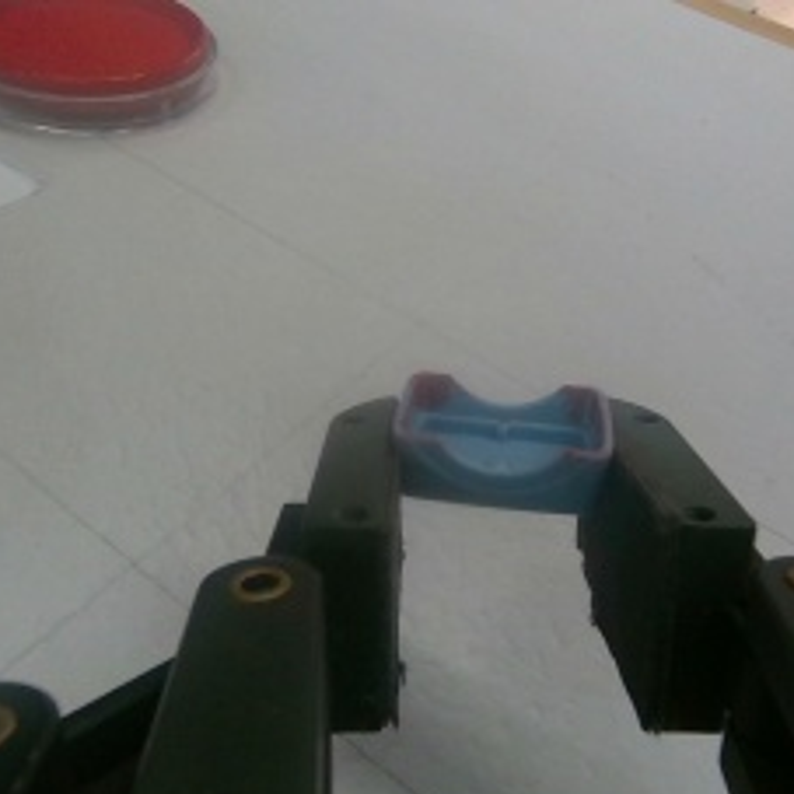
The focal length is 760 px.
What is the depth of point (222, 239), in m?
0.205
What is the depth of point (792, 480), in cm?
17.9
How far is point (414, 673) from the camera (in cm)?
13.4
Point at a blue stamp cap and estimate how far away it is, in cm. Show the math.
Pixel: (498, 449)
Endpoints: (395, 434), (611, 454)
Size in the image = √((611 − 395)² + (454 − 434)²) = 217 px
Physical size ≈ 2.3 cm
Distance = focal length × physical size ÷ size in the image = 760 × 2.3 ÷ 217 = 8.1 cm
